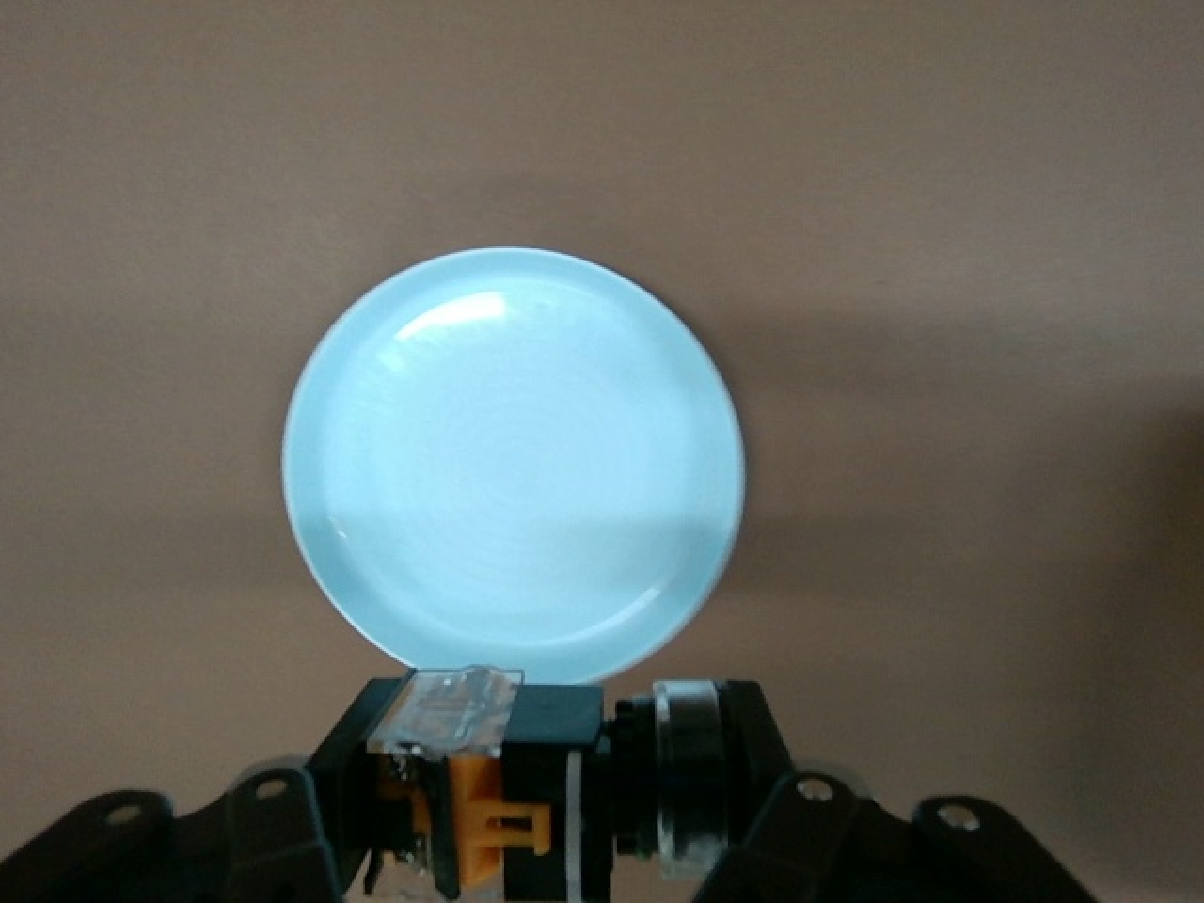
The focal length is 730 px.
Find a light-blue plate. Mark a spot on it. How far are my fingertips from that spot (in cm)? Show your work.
Where the fingertips would meet: at (562, 735), depth ≈ 16.4 cm
Light-blue plate: at (516, 459), depth ≈ 30.7 cm
Forward = object depth − fingertip depth = 30.7 − 16.4 = 14.3 cm
Right of the fingertips ≈ -2.8 cm
Down from the fingertips ≈ -6.2 cm
Distance = √(forward² + right² + down²) = √(14.3² + (-2.8)² + (-6.2)²) = 15.8 cm
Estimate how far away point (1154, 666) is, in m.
0.336
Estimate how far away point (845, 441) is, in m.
0.314
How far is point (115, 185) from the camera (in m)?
0.288
